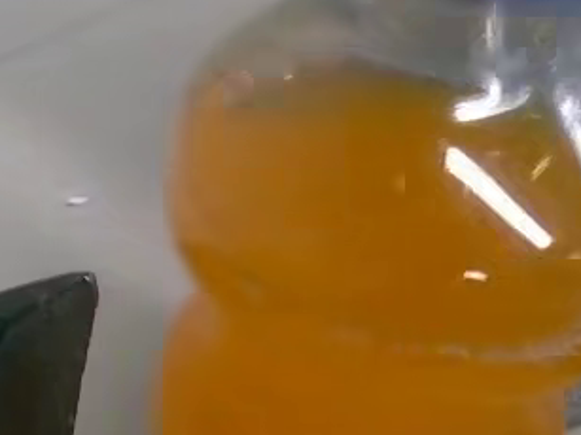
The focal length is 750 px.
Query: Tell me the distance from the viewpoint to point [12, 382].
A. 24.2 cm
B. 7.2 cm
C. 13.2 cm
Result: B
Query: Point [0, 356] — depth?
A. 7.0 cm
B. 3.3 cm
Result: A
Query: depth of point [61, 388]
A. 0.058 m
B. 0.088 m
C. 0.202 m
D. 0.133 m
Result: B
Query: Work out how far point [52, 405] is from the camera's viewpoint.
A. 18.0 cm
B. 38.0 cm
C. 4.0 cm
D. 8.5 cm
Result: D
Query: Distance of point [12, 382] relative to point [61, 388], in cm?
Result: 1.7 cm
